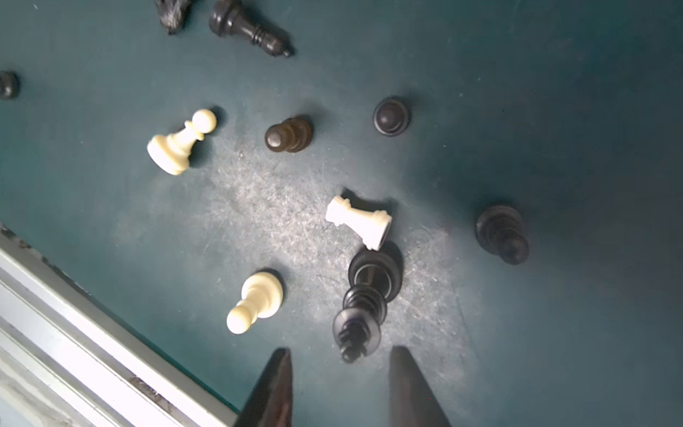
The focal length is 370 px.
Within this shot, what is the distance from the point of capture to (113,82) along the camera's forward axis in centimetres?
19.1

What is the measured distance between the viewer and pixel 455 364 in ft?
0.612

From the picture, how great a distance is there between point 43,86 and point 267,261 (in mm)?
165

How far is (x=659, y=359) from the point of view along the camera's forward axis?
0.549 ft

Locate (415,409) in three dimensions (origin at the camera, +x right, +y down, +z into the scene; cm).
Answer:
(1.4, 3.5, 7.7)

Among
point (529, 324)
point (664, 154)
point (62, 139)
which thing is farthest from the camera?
point (62, 139)

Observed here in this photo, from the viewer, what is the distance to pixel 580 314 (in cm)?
16.9

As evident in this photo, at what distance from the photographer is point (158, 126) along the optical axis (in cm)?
19.1

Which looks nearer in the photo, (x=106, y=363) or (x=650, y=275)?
(x=650, y=275)

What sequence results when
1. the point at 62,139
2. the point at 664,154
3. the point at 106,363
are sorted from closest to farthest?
the point at 664,154, the point at 62,139, the point at 106,363

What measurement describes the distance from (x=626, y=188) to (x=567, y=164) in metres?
0.024

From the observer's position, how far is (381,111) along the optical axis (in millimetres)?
157

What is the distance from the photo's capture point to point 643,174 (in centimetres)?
15.2

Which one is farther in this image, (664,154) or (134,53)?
(134,53)

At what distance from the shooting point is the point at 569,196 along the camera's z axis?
159 millimetres

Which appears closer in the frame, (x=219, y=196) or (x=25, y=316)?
(x=219, y=196)

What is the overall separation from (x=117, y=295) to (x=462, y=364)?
0.196 metres

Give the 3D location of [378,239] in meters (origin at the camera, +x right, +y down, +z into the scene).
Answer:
(0.016, 0.010, 0.166)

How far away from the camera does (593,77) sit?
14.7 centimetres

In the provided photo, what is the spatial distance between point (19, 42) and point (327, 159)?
197mm

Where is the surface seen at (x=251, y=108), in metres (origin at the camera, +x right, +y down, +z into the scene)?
(-0.045, -0.050, 0.178)

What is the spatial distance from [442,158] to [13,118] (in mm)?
252

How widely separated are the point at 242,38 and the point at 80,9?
3.93 inches
